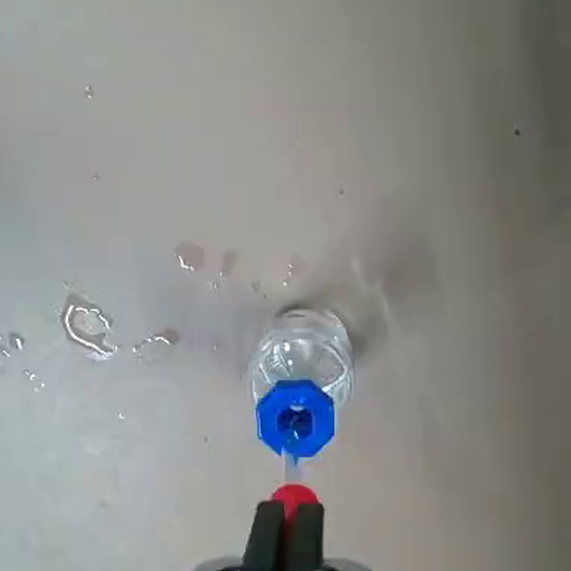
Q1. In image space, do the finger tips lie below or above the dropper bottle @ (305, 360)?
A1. below

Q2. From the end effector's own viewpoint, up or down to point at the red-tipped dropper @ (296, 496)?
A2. up

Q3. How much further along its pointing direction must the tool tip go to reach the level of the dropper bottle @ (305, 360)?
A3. 13.2cm

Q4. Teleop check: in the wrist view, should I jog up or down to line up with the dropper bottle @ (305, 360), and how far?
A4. 2.4cm up

